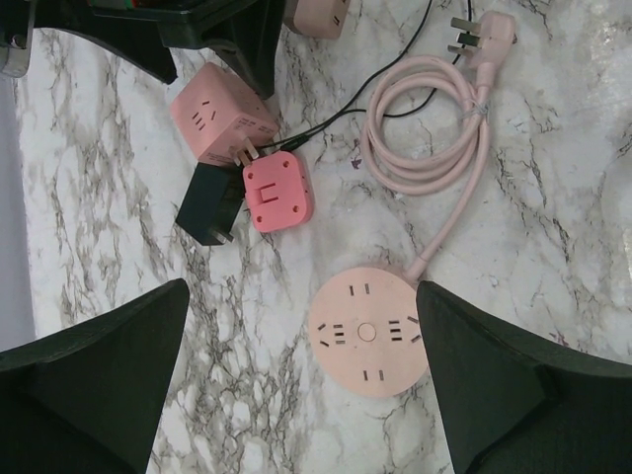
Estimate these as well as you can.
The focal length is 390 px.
quick one: in the image, would the round pink socket go down or up to get to the pink square adapter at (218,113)?

up

Given the pink square adapter, is the round pink socket left or right of it in the image?

right

